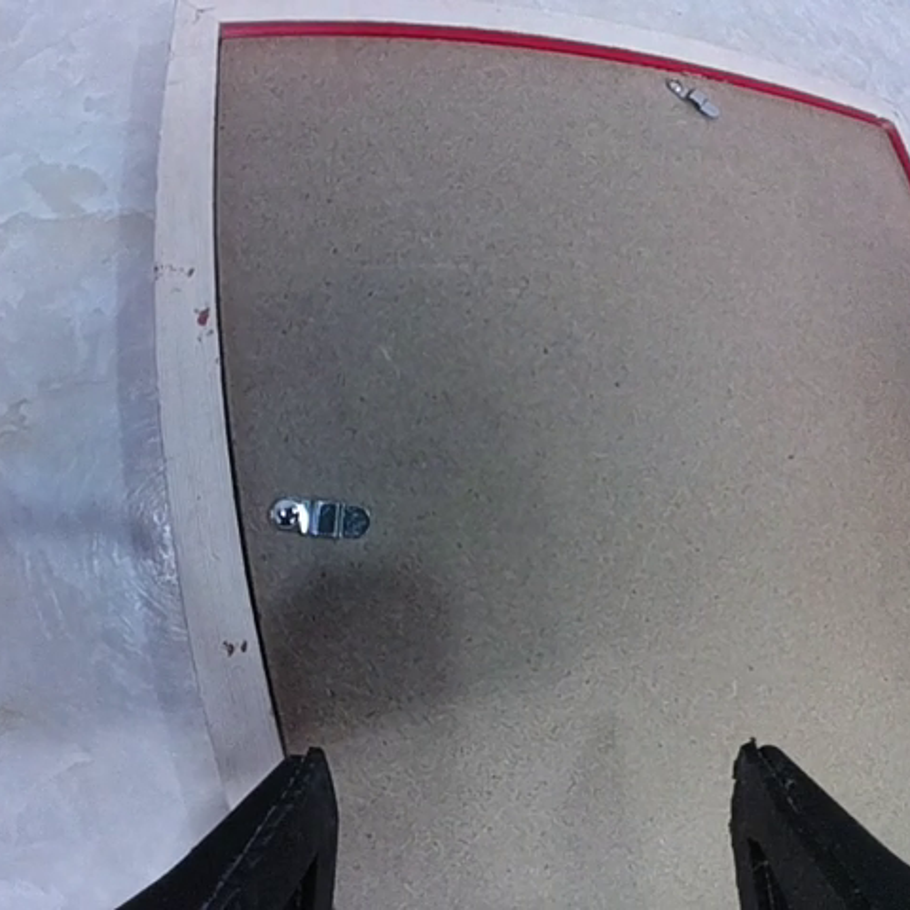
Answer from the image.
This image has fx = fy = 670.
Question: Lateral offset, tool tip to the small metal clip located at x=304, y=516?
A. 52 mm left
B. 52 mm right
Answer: A

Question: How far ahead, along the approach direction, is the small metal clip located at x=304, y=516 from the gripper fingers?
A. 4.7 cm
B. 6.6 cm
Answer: B

